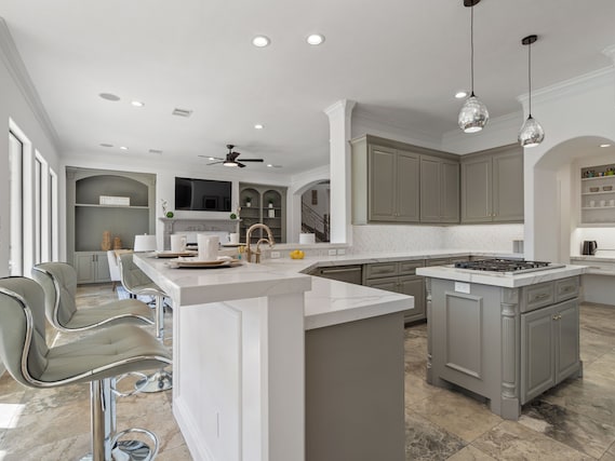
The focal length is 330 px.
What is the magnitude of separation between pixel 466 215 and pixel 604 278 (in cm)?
226

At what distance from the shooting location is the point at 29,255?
4.44m

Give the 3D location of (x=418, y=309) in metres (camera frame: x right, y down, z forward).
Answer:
(1.40, 0.99, 4.16)

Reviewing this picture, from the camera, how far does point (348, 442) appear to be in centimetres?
118

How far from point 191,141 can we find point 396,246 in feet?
13.7

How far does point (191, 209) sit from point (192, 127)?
3.27 meters

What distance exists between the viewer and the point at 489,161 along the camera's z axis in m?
4.81

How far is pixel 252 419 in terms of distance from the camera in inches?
41.7

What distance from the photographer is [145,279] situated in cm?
299

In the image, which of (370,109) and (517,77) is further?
(370,109)

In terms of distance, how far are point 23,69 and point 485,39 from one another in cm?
445

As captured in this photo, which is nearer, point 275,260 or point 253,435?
point 253,435

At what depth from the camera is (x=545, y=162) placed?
158 inches

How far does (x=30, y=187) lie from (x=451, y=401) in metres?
5.22

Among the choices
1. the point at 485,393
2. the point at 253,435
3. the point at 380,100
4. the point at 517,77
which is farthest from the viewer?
the point at 380,100

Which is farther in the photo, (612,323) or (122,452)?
(612,323)

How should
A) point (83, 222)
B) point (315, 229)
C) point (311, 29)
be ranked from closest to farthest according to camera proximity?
point (311, 29) → point (83, 222) → point (315, 229)

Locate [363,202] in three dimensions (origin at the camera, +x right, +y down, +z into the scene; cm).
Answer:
(73, -36, 429)

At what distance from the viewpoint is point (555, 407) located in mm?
2159

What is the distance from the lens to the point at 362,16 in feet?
8.47

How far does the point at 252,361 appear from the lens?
3.46ft

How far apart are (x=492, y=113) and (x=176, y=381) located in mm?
5017

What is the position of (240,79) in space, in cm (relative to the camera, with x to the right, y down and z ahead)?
(-74, -167, 367)
